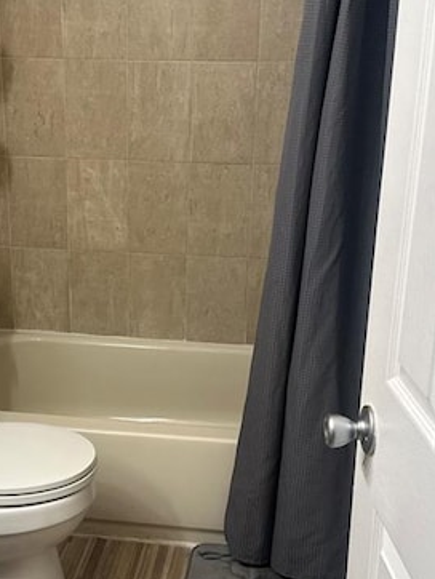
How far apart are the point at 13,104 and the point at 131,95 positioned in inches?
15.5

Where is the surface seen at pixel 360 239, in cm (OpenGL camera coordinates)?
(33, 12, -224)

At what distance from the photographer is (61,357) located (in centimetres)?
322

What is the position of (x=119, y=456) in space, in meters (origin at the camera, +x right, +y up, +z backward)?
(-0.28, -0.47, -2.58)

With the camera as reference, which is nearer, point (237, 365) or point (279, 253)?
point (279, 253)

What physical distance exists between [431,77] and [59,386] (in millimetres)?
2379

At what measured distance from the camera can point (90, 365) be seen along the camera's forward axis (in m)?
3.22

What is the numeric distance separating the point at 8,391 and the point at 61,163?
2.64ft

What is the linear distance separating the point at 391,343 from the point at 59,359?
7.13 ft

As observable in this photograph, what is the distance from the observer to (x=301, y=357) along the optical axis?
227 cm

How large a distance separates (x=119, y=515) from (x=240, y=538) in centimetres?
39

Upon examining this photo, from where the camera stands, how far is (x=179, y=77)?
295 cm

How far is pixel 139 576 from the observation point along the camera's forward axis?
8.19 ft

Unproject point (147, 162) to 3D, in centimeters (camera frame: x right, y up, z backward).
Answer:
(-23, 41, -304)

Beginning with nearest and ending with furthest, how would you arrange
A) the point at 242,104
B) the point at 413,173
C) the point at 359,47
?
the point at 413,173 < the point at 359,47 < the point at 242,104

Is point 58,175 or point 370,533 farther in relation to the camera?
point 58,175

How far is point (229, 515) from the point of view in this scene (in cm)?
248

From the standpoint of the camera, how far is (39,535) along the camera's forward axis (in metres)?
2.01

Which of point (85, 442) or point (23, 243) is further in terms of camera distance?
point (23, 243)

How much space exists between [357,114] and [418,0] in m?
1.04

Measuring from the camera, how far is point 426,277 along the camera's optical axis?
41.3 inches

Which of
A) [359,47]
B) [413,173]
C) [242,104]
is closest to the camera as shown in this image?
[413,173]

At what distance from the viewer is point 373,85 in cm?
215
